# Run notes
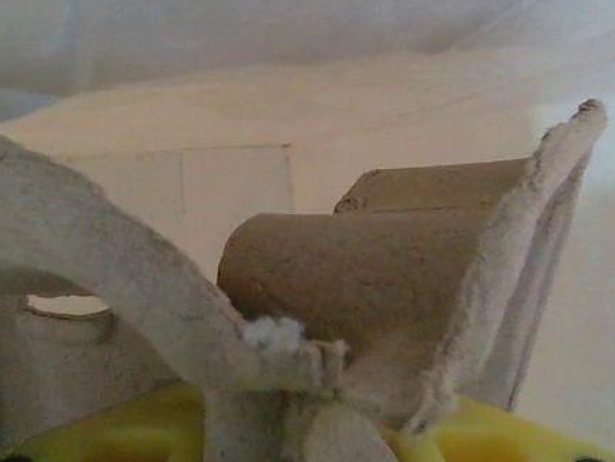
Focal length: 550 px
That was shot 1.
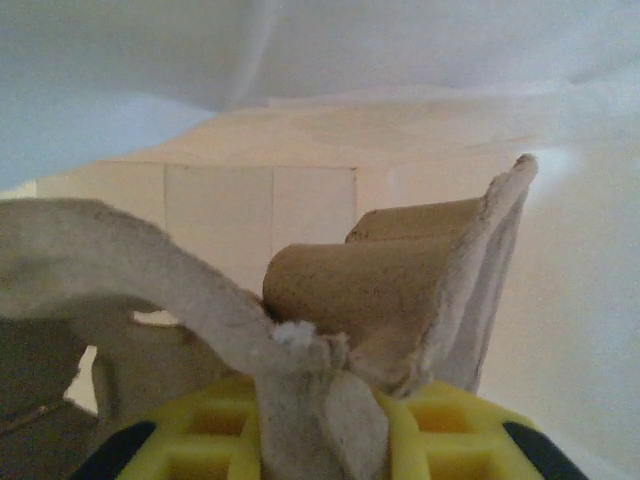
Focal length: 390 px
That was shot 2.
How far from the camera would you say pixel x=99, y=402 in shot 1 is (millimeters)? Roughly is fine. Pixel x=99, y=402 in shot 1 has a depth from the camera of 95 mm.
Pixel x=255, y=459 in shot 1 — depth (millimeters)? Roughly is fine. The estimated depth of pixel x=255, y=459 in shot 1 from the camera is 59 mm.
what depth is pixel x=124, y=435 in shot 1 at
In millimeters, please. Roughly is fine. The camera depth at pixel x=124, y=435 in shot 1 is 72 mm.
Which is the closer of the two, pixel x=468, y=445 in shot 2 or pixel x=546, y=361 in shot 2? Depth-wise, of pixel x=468, y=445 in shot 2 and pixel x=546, y=361 in shot 2, the nearer is pixel x=468, y=445 in shot 2.
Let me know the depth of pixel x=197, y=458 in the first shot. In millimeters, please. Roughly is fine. The camera's distance to pixel x=197, y=458 in the first shot comes out to 66 mm.
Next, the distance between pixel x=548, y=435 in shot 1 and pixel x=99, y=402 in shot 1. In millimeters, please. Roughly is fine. The straight-line distance between pixel x=548, y=435 in shot 1 and pixel x=99, y=402 in shot 1 is 70 mm.
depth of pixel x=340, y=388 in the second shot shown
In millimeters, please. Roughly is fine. The range from the camera to pixel x=340, y=388 in the second shot shown is 55 mm.
